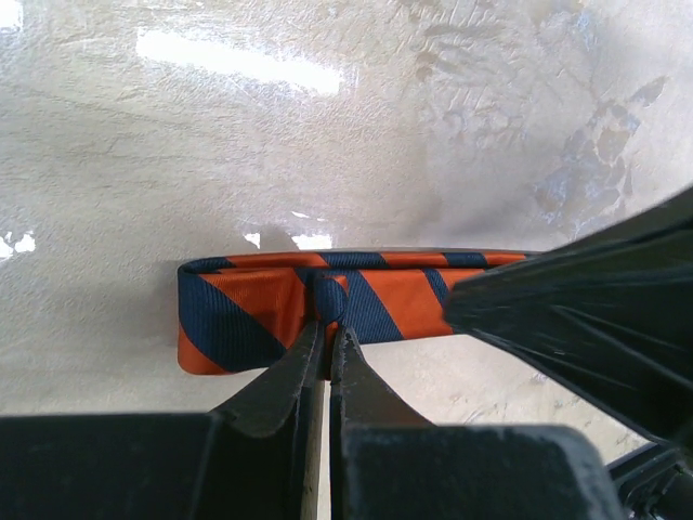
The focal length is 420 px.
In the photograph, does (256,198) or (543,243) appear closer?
(256,198)

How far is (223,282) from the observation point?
0.468 ft

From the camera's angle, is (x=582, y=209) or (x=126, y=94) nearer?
(x=126, y=94)

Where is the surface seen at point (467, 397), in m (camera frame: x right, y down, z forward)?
(0.069, 0.081, 0.254)

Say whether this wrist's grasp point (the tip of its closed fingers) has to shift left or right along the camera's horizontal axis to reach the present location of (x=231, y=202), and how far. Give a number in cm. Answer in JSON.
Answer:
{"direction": "left", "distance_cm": 3.3}

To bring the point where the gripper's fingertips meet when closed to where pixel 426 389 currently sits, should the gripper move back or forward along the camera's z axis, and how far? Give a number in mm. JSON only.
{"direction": "forward", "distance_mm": 83}

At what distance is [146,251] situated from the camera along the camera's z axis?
13.4cm

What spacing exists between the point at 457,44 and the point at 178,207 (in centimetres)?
12.4

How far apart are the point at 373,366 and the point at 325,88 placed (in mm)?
127

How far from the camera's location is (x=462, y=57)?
0.170 metres

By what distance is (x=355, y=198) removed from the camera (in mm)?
167

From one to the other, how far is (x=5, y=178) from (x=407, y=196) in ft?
0.441

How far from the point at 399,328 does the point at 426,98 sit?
9.7 cm

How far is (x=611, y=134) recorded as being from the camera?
239 mm

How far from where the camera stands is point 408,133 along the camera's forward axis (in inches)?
6.68

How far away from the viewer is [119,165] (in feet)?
0.402

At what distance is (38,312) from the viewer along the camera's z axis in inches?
4.91

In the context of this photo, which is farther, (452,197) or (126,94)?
(452,197)

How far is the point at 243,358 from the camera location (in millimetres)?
154

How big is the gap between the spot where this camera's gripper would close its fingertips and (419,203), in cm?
7.2

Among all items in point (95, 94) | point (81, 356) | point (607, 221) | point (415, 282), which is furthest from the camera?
point (607, 221)

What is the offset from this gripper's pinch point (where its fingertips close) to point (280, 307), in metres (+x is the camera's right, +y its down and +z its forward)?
(-0.019, -0.008, 0.009)

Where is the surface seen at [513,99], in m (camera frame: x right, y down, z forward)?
(0.073, -0.075, 0.192)

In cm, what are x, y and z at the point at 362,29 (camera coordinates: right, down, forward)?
(0.3, -8.1, 14.5)

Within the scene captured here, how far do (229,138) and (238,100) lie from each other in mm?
12

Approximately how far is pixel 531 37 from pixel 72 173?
7.37 inches

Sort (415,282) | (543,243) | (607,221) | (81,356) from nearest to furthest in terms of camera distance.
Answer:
(81,356), (415,282), (543,243), (607,221)
